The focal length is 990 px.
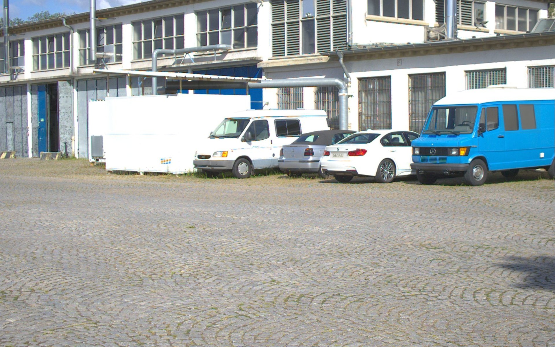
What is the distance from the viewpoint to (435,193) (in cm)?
2223

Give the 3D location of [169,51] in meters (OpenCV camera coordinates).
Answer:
(-4.66, -5.16, 43.46)

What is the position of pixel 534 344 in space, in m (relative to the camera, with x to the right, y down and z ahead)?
(1.96, 1.31, 7.52)

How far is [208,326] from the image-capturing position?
7.98 m

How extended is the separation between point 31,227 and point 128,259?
395cm

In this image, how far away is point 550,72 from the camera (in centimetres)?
3050

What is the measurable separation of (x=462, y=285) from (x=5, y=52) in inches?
2070

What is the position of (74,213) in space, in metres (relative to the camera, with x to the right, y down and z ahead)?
(-3.52, 0.76, 17.29)

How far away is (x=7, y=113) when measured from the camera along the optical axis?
58.5 metres

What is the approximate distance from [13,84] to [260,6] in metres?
22.3

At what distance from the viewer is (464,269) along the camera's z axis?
11015 millimetres

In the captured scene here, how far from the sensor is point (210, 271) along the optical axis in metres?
10.6

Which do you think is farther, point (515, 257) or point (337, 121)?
point (337, 121)

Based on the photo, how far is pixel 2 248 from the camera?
40.4 feet

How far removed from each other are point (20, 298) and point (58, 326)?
1.19 meters

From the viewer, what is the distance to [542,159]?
2566cm

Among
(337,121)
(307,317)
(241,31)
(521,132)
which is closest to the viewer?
(307,317)

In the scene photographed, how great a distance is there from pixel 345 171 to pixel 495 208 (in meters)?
8.77

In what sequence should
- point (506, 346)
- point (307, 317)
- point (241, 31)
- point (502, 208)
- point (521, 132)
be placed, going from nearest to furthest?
1. point (506, 346)
2. point (307, 317)
3. point (502, 208)
4. point (521, 132)
5. point (241, 31)

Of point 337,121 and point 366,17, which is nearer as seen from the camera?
point 337,121

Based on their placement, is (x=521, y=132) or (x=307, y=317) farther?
(x=521, y=132)

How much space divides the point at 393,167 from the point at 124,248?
1476 cm

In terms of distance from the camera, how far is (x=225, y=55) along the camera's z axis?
4241 centimetres
